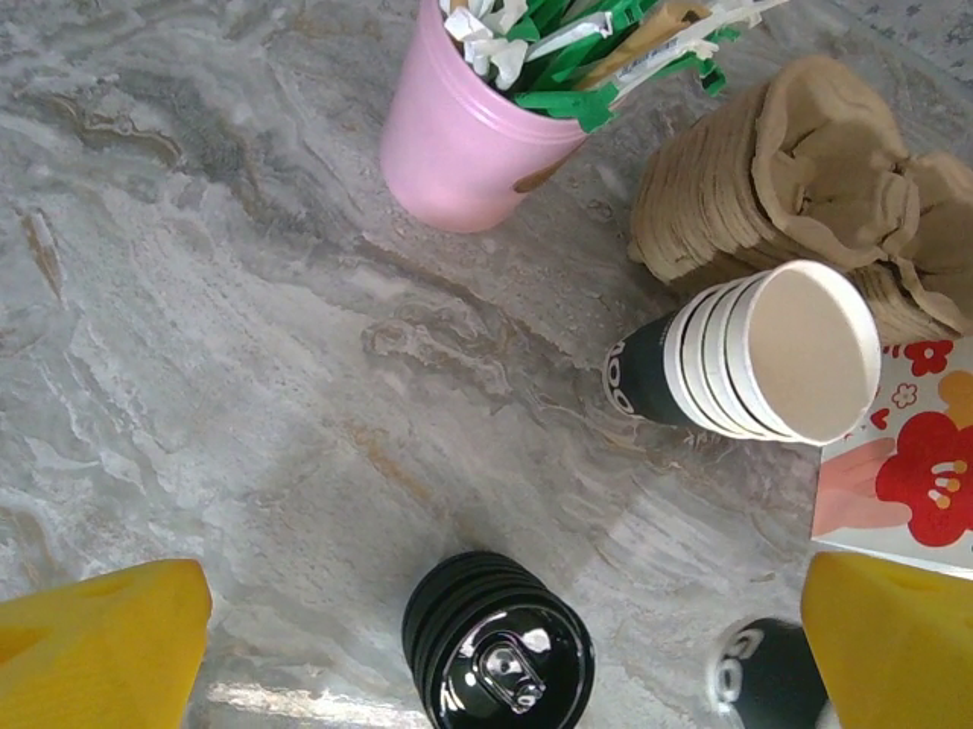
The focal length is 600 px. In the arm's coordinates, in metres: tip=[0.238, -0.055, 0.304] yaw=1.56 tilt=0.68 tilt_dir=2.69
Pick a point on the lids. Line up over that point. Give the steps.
Lids: at (500, 658)
Spot straight below the gripper: (347, 493)
Gap right in the image ≈ 0.076 m
Gap up in the image ≈ -0.082 m
Image right, in the arm's axes = (cos(yaw), sin(yaw)) = (cos(1.56), sin(1.56)) = (0.011, 1.000)
Image up, in the arm's axes = (-sin(yaw), cos(yaw)) = (-1.000, 0.011)
Move = gap right * image right + gap up * image up = 0.076 * (0.011, 1.000) + (-0.082) * (-1.000, 0.011) = (0.083, 0.075) m
Goal = tip + move = (0.238, -0.055) + (0.083, 0.075) = (0.321, 0.020) m
Length of the move = sqrt(0.083^2 + 0.075^2) = 0.112 m
Already lined up (within 0.02 m)? 0.112 >= 0.02, so no
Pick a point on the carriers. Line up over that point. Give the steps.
Carriers: at (791, 169)
Spot straight below the gripper: (347, 493)
Gap right in the image ≈ 0.247 m
Gap up in the image ≈ 0.197 m
Image right, in the arm's axes = (cos(yaw), sin(yaw)) = (cos(1.56), sin(1.56)) = (0.011, 1.000)
Image up, in the arm's axes = (-sin(yaw), cos(yaw)) = (-1.000, 0.011)
Move = gap right * image right + gap up * image up = 0.247 * (0.011, 1.000) + 0.197 * (-1.000, 0.011) = (-0.194, 0.249) m
Goal = tip + move = (0.238, -0.055) + (-0.194, 0.249) = (0.044, 0.194) m
Length of the move = sqrt((-0.194)^2 + 0.249^2) = 0.316 m
Already lined up (within 0.02 m)? 0.316 >= 0.02, so no
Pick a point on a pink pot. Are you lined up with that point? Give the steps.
Pink pot: at (458, 145)
Spot straight below the gripper: (347, 493)
Gap right in the image ≈ 0.038 m
Gap up in the image ≈ 0.177 m
Image right, in the arm's axes = (cos(yaw), sin(yaw)) = (cos(1.56), sin(1.56)) = (0.011, 1.000)
Image up, in the arm's axes = (-sin(yaw), cos(yaw)) = (-1.000, 0.011)
Move = gap right * image right + gap up * image up = 0.038 * (0.011, 1.000) + 0.177 * (-1.000, 0.011) = (-0.177, 0.040) m
Goal = tip + move = (0.238, -0.055) + (-0.177, 0.040) = (0.061, -0.015) m
Length of the move = sqrt((-0.177)^2 + 0.040^2) = 0.181 m
Lined up (within 0.02 m)? 0.181 >= 0.02, so no
